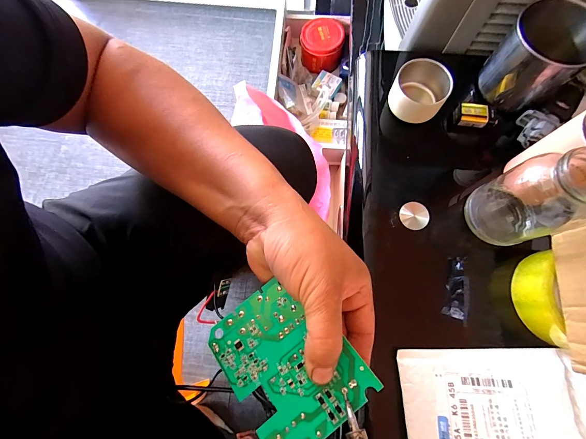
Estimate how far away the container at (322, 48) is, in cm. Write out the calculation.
Opposite edges: (319, 17), (318, 73)
True size ≈ 13.3 cm
Size in the image = √((319 − 318)² + (73 − 17)²) = 56 px
Focal length ≈ 290 px
Distance from the camera = focal length × true size / size in the image = 290 × 13.3 / 56 = 68.9 cm
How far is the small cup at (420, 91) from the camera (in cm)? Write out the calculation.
Opposite edges: (435, 60), (404, 122)
True size ≈ 8.7 cm
Size in the image = √((435 − 404)² + (122 − 60)²) = 69 px
Distance from the camera = focal length × true size / size in the image = 290 × 8.7 / 69 = 36.6 cm
